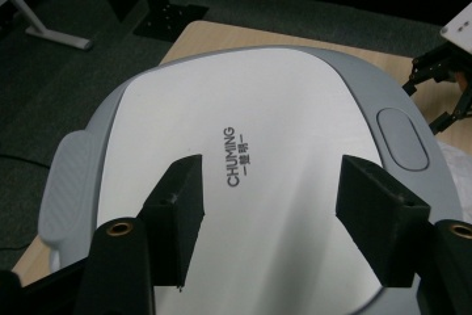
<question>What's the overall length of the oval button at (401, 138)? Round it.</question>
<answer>0.04 m.</answer>
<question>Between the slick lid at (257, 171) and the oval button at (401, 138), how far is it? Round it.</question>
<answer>0.08 m.</answer>
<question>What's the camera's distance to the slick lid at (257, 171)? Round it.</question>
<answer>0.15 m.</answer>
